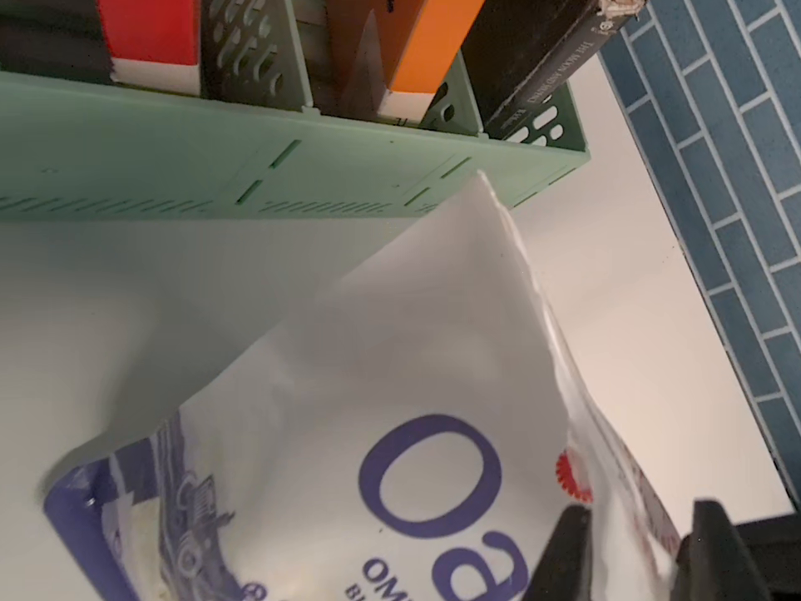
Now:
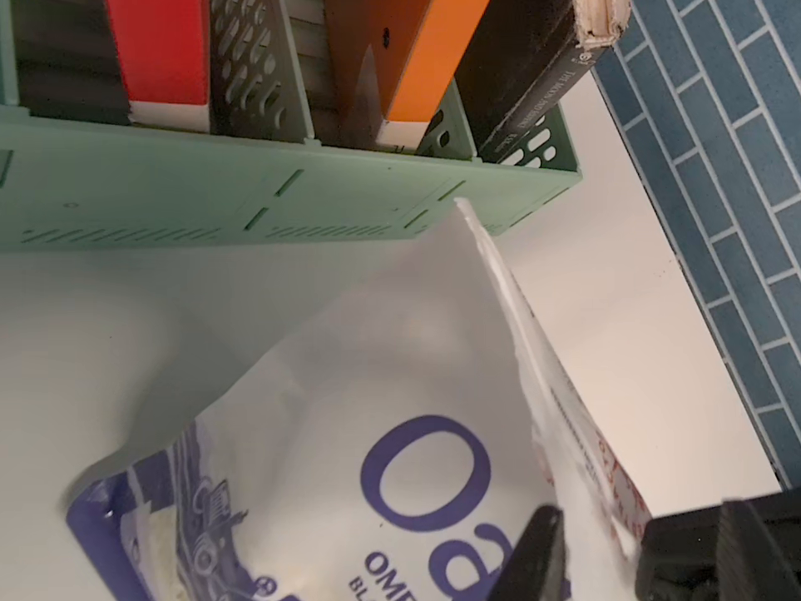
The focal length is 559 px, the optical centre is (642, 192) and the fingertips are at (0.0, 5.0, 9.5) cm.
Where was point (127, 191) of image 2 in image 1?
[110, 157]
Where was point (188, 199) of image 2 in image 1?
[175, 168]
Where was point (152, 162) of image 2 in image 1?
[136, 127]
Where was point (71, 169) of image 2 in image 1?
[48, 131]
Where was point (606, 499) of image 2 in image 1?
[639, 512]
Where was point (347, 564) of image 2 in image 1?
[343, 571]
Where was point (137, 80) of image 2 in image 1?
[120, 35]
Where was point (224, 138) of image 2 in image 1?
[215, 103]
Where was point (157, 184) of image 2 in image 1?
[142, 151]
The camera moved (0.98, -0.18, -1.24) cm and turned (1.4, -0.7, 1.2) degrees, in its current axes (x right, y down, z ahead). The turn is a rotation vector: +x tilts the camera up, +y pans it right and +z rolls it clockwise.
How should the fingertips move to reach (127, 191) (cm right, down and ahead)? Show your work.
Match in image 1: (110, 157)
Lens distortion: small
With the camera's turn undone = (110, 157) rotated by (-1.4, 0.7, -1.2) degrees = (123, 182)
Shift in y = 182 - 191 = -9 px, too small to triangulate
Estimated depth ≈ 19.3 cm
Right of the camera = (x - centre x) × depth / focal length = (127 - 642) × 19.3 / 559 = -17.8 cm
Down from the camera = (y - centre y) × depth / focal length = (191 - 192) × 19.3 / 559 = 0.0 cm
From the fingertips = (right, down, depth) - fingertips = (-17.8, 0.0, 19.3) - (0.0, 5.0, 9.5) = (-17.8, -5.0, 9.8) cm
Between the fingers? no
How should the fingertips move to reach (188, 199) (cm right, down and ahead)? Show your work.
Match in image 1: (175, 168)
Lens distortion: small
With the camera's turn undone = (175, 168) rotated by (-1.4, 0.7, -1.2) degrees = (186, 191)
Shift in y = 191 - 199 = -8 px, too small to triangulate
Estimated depth ≈ 21.0 cm
Right of the camera = (x - centre x) × depth / focal length = (188 - 642) × 21.0 / 559 = -17.1 cm
Down from the camera = (y - centre y) × depth / focal length = (199 - 192) × 21.0 / 559 = 0.3 cm
From the fingertips = (right, down, depth) - fingertips = (-17.1, 0.3, 21.0) - (0.0, 5.0, 9.5) = (-17.1, -4.7, 11.5) cm
Between the fingers? no
